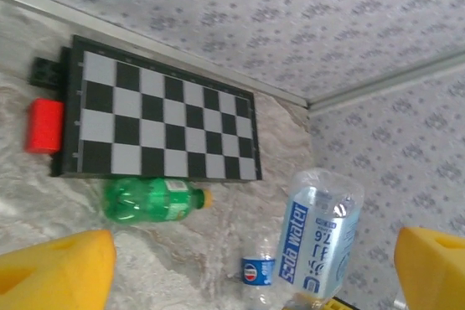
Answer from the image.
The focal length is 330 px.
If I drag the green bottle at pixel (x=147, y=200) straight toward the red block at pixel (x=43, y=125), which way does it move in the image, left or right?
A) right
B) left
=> B
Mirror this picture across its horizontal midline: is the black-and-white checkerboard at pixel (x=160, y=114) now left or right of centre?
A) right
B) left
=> B
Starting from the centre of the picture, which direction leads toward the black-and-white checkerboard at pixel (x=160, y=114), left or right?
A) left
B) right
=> A
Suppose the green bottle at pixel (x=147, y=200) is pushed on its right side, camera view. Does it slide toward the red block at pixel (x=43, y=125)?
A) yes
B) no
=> A
